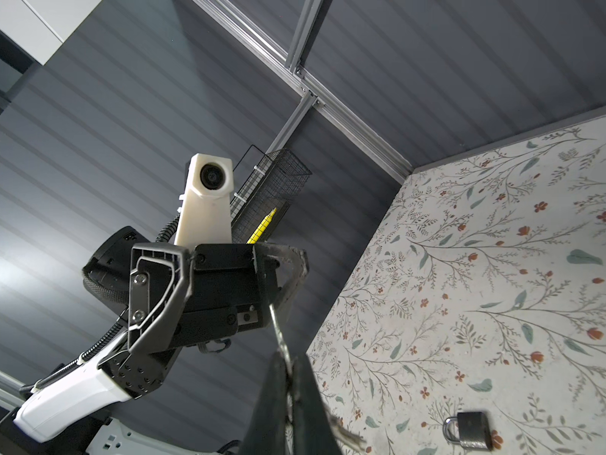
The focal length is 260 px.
How far do you reckon the black padlock at (472, 429) is from the point at (321, 363)? approx. 0.364 m
Compare the point at (572, 45) with the black padlock at (472, 429): which one is closer to the camera? the black padlock at (472, 429)
Using depth, how far is the point at (488, 121) from the point at (254, 287)? approx. 0.595 m
i need the depth for the point at (347, 113) approx. 0.761 m
If I'm looking through this camera, how far away is the point at (589, 140)? approx. 0.379 m
how much further back is the point at (84, 392) compared to the point at (254, 287) approx. 0.071 m
